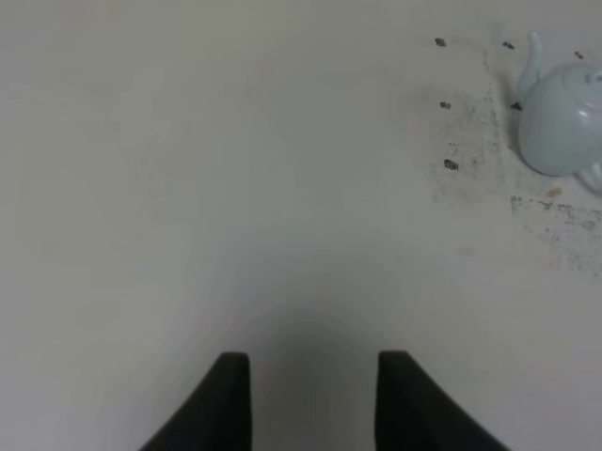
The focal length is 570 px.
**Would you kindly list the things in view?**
A pale teapot, a scuffed light surface, and two black gripper fingers.

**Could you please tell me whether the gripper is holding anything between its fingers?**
No, it's empty.

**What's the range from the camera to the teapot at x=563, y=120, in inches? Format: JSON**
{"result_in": 15.8}

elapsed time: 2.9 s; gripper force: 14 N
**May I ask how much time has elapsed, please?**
The elapsed time is 2.9 s.

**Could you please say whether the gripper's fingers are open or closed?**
The gripper's fingers are open, with a gap between them.

